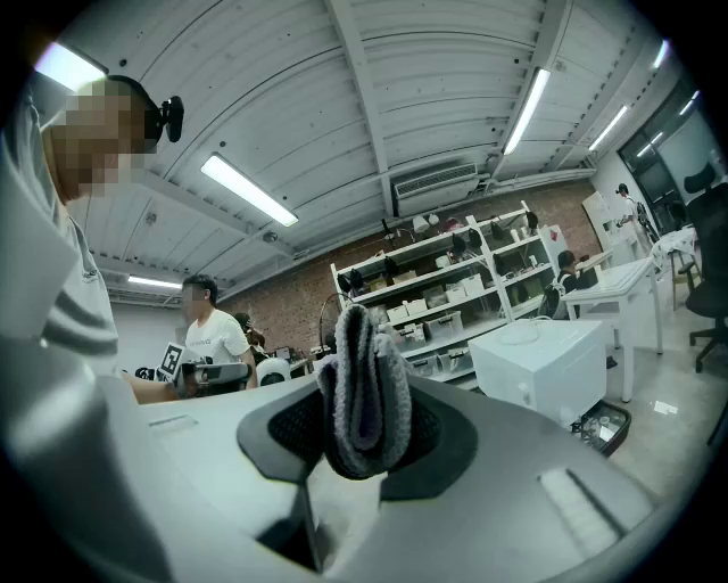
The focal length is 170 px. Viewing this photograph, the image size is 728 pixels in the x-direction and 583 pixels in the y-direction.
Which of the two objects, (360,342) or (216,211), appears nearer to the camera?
(360,342)

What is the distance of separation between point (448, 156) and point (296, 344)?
3683mm

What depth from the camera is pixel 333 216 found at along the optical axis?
260.1cm

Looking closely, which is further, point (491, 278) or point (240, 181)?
point (491, 278)

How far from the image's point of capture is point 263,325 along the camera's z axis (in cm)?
314.7

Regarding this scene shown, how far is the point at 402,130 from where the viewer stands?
1405 millimetres

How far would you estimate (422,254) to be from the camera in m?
2.44

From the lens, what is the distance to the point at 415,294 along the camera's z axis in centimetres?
249.4

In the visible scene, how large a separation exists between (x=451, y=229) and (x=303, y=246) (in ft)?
8.26

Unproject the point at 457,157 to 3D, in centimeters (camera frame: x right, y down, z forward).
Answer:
(129.1, -180.6, 186.8)

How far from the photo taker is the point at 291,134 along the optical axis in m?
1.16

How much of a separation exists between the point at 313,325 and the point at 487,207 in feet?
12.02

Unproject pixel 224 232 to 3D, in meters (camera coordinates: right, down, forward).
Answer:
(-2.043, -0.796, 2.017)

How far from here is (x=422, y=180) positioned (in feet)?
6.49

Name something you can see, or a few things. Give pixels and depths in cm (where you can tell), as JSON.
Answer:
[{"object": "cloth", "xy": [362, 389], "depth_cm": 7.3}, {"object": "microwave", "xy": [543, 367]}]

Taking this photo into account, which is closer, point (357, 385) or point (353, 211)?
point (357, 385)

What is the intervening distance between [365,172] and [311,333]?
8.620 feet

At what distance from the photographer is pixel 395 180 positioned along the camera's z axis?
6.951ft
